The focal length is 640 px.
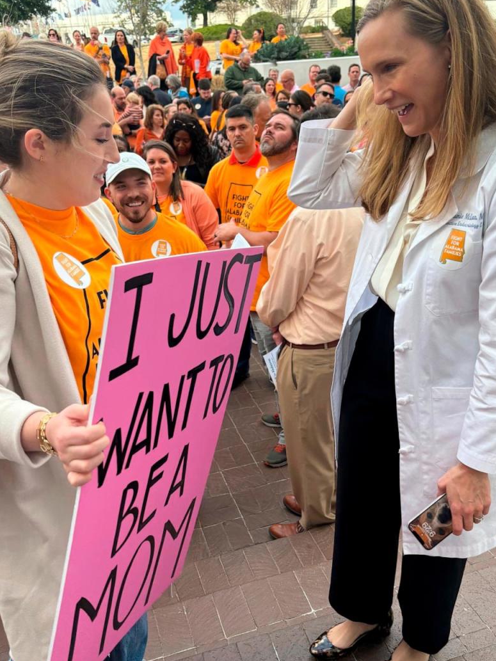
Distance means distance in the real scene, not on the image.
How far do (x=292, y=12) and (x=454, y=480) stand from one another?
51.4m

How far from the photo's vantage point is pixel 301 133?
2.16 metres

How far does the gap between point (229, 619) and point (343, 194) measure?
1.74 metres

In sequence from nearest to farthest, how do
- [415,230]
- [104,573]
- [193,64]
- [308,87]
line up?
[104,573]
[415,230]
[308,87]
[193,64]

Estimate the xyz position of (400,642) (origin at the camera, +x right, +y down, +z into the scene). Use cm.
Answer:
(54, 111, 223)

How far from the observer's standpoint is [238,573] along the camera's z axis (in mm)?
3037

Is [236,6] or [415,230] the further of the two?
[236,6]

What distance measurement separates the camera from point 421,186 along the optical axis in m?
1.82

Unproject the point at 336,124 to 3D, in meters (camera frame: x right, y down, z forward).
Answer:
(0.28, -0.66, 2.09)

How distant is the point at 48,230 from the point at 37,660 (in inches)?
46.1

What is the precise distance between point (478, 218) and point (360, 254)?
52 centimetres

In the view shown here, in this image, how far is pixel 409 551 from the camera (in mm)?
1846

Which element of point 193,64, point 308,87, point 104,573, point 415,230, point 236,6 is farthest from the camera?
point 236,6

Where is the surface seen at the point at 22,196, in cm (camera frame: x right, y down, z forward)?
(-57, -34, 164)

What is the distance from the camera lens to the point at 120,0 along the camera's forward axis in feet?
143

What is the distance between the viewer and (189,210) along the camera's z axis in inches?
190

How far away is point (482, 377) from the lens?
1.55 m

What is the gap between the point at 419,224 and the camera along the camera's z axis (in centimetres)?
173

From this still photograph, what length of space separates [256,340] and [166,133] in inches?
95.1

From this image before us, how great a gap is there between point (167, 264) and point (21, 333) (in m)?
0.49

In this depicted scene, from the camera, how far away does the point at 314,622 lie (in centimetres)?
247

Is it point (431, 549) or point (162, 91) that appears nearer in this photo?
point (431, 549)
